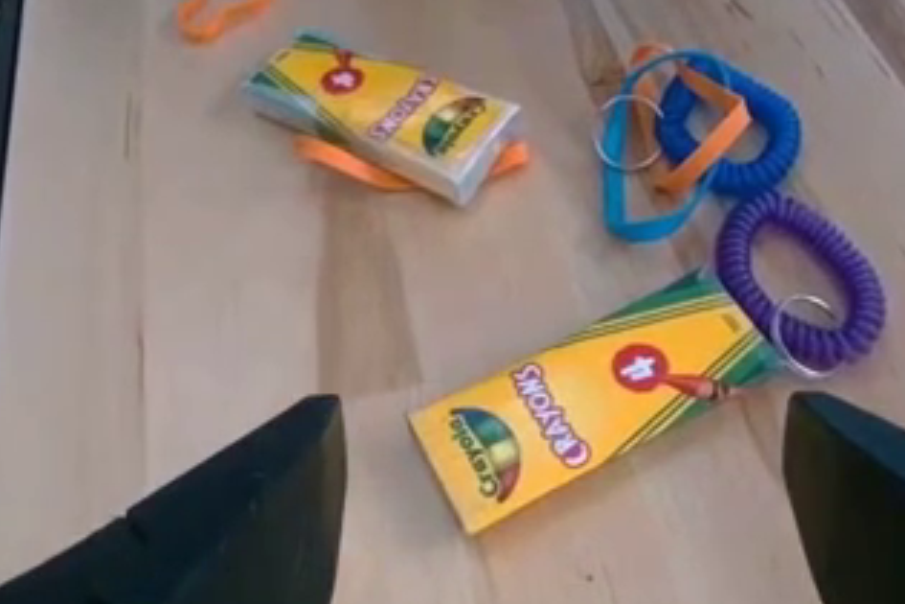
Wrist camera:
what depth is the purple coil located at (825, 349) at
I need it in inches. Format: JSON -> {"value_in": 10.1}
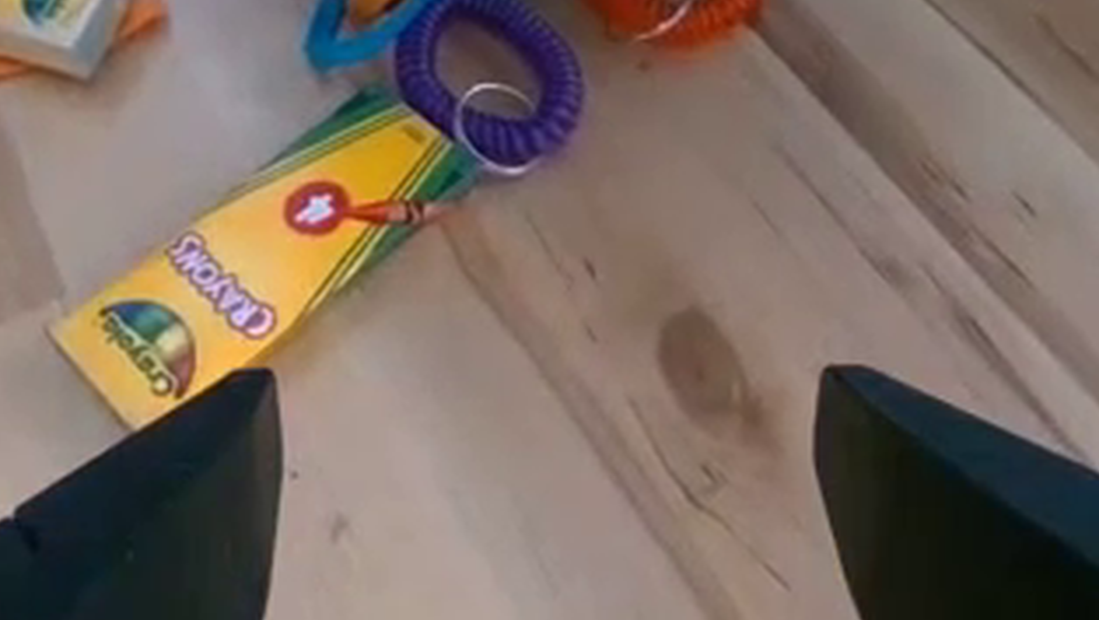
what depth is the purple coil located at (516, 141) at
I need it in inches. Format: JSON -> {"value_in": 10.7}
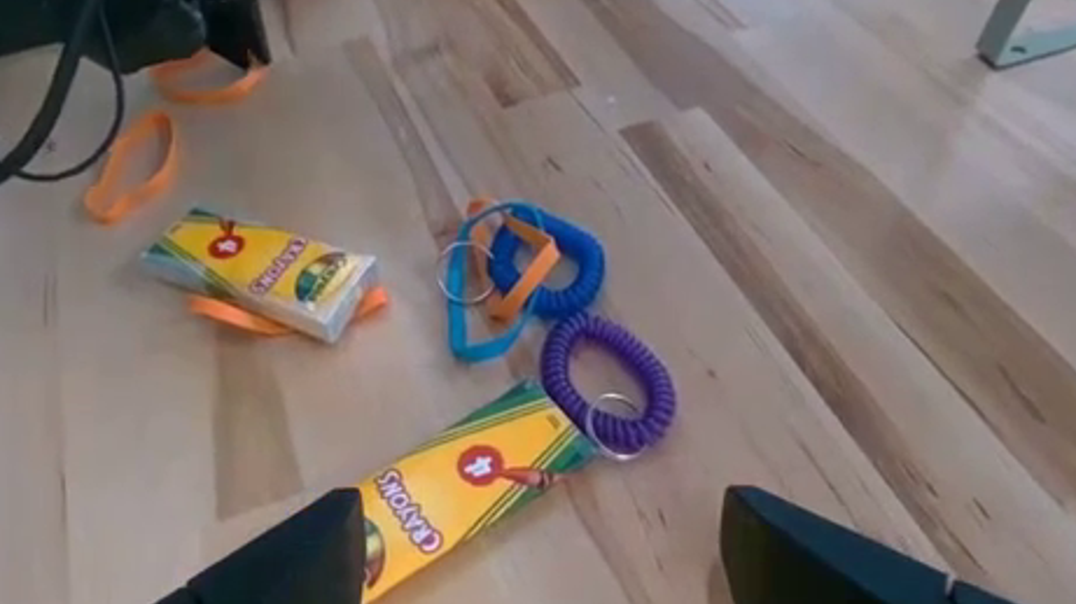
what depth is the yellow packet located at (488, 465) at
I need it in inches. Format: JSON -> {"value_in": 9.8}
